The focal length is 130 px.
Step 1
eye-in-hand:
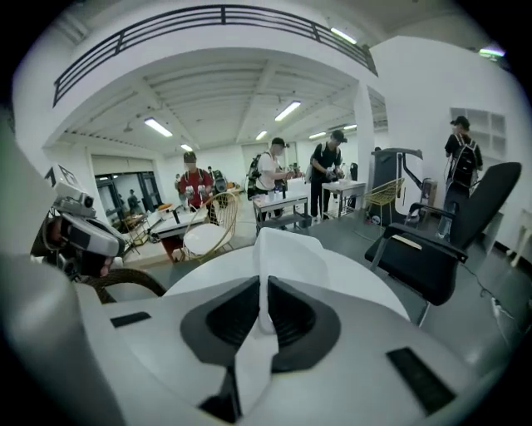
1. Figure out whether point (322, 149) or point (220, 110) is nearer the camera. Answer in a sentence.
In the comparison between point (220, 110) and point (322, 149), the closer to the camera is point (322, 149).
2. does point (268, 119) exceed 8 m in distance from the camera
Nope
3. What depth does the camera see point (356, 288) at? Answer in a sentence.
In camera coordinates, point (356, 288) has a depth of 0.19 m.
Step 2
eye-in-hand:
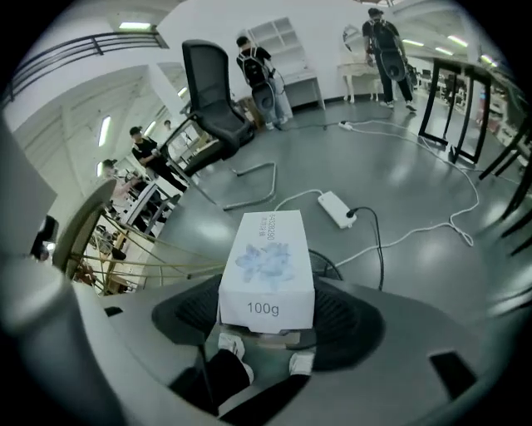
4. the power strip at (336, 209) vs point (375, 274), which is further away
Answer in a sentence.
Looking at the power strip at (336, 209) and point (375, 274), the one further back is the power strip at (336, 209).
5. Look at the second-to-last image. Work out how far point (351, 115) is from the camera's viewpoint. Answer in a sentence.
From the lens, point (351, 115) is about 3.26 m away.
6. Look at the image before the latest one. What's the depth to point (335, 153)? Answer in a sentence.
The distance between the camera and point (335, 153) comes out to 1.87 m.
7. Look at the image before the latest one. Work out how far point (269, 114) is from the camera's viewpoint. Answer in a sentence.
From where the picture was taken, point (269, 114) is about 3.25 m away.
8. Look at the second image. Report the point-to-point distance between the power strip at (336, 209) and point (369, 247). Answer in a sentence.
The 3D distance between the power strip at (336, 209) and point (369, 247) comes to 0.23 m.
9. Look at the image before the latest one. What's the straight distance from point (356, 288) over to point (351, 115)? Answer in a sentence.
The straight-line distance between point (356, 288) and point (351, 115) is 5.72 m.
